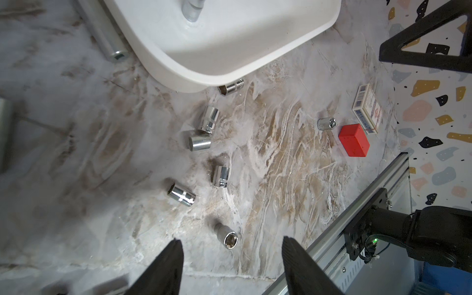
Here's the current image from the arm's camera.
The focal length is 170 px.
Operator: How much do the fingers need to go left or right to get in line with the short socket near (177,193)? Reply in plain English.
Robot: The left/right displacement of the short socket near (177,193) relative to the tool tip is 5.2 cm left.
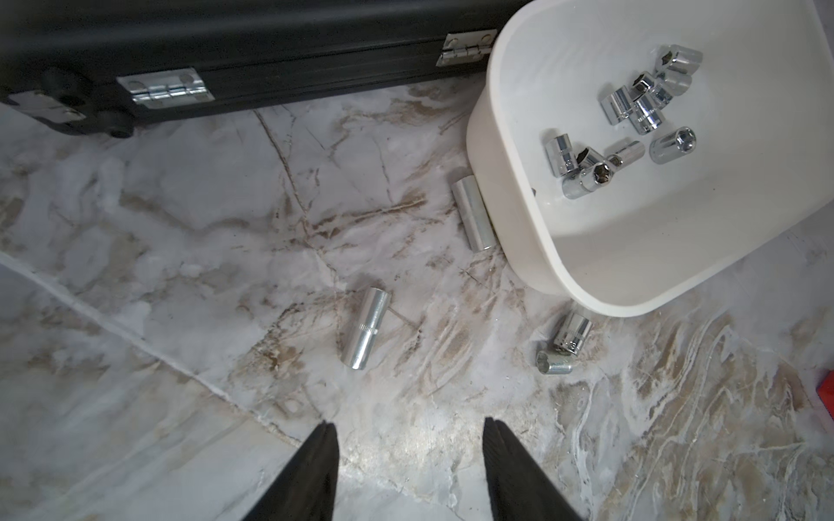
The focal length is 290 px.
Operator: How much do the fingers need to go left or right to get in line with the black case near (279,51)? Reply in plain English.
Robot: The left/right displacement of the black case near (279,51) relative to the tool tip is 6.4 cm left.
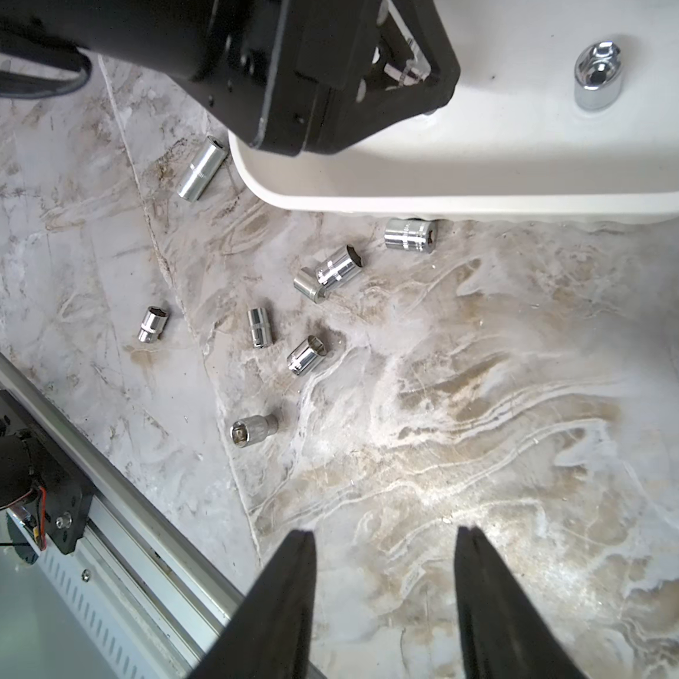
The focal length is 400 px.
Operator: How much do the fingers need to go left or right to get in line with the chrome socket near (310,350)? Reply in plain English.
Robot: The left/right displacement of the chrome socket near (310,350) relative to the tool tip is 4.9 cm left.
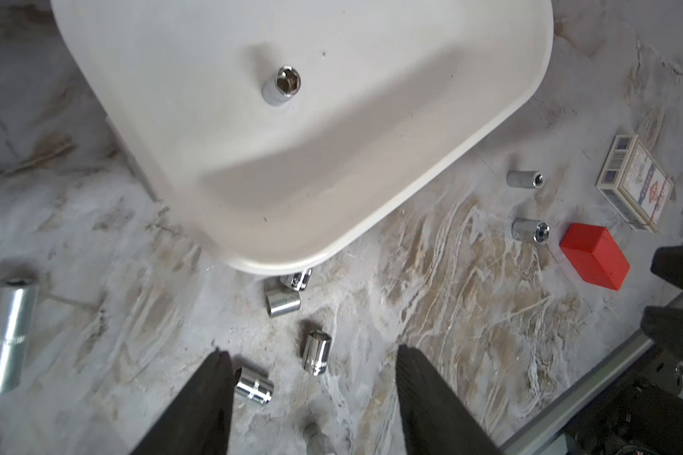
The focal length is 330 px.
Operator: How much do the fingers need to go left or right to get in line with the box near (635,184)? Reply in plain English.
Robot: The left/right displacement of the box near (635,184) relative to the tool tip is 31.9 cm right.
